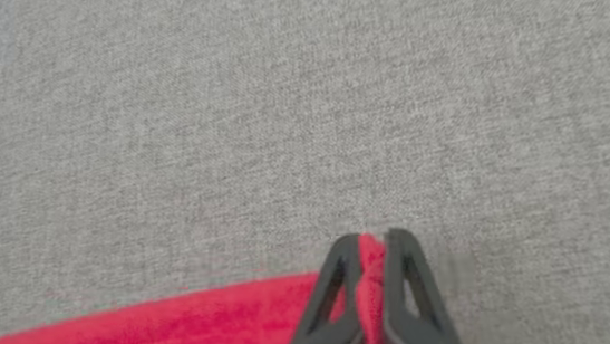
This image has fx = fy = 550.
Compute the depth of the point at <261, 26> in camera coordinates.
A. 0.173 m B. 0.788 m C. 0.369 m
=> A
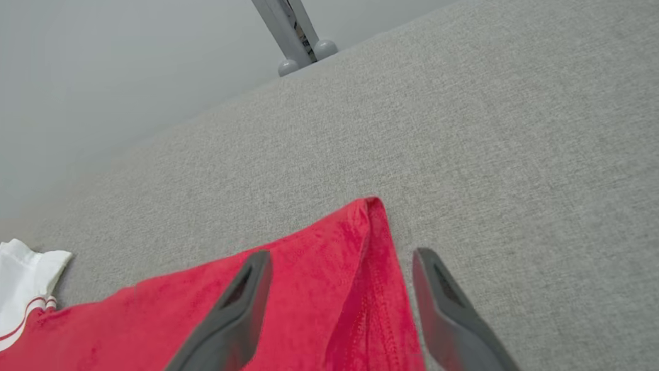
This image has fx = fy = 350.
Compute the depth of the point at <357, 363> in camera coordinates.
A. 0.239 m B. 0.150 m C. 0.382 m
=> B
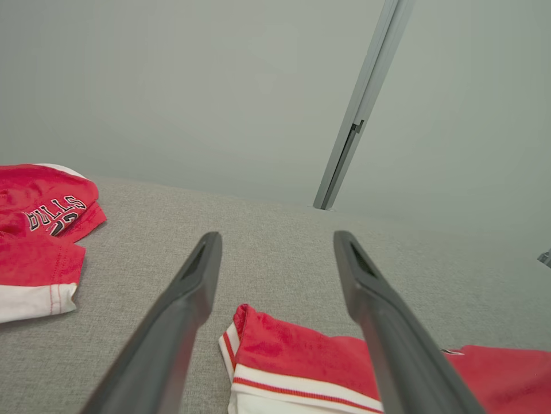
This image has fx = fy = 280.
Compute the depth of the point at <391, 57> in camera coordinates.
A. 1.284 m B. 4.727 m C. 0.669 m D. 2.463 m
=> C
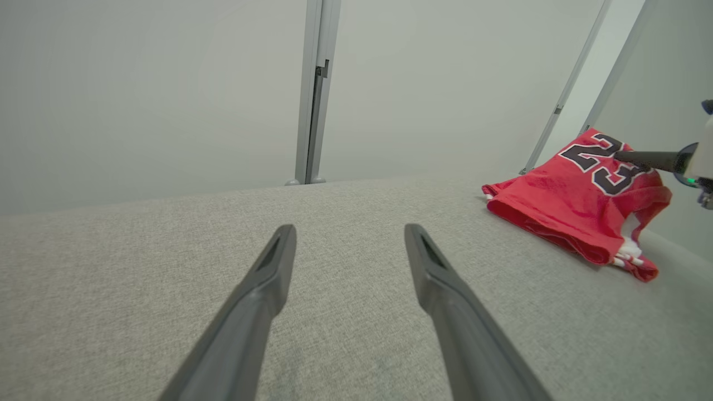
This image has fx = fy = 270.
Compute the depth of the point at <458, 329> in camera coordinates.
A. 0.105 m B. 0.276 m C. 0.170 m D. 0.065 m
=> D
